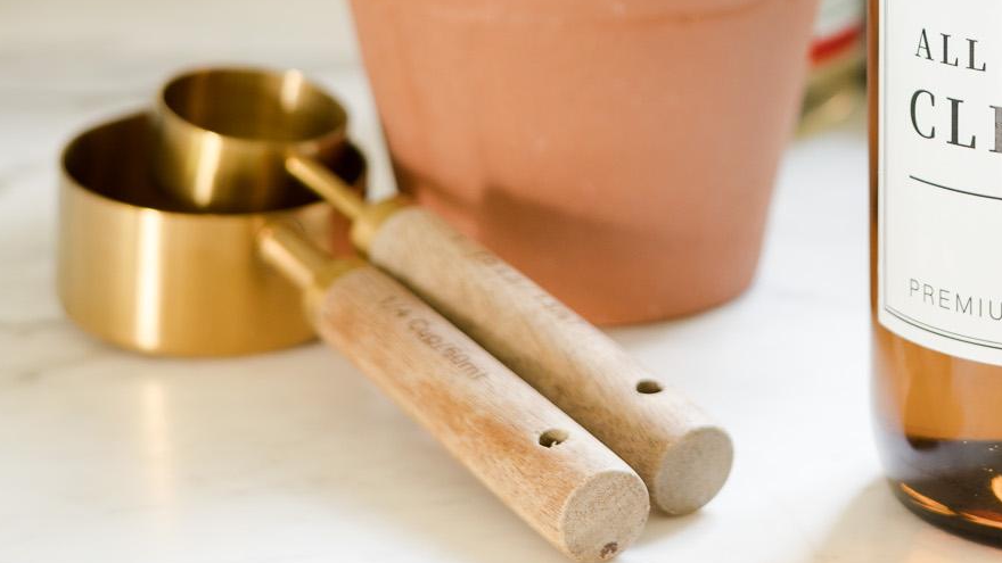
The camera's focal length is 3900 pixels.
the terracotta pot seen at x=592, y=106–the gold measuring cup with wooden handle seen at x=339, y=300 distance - 5.5 centimeters
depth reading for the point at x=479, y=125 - 67.4 centimeters
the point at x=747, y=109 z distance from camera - 68.3 centimeters
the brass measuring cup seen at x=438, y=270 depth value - 65.0 centimeters
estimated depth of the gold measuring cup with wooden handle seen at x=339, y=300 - 65.0 centimeters
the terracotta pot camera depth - 66.9 centimeters
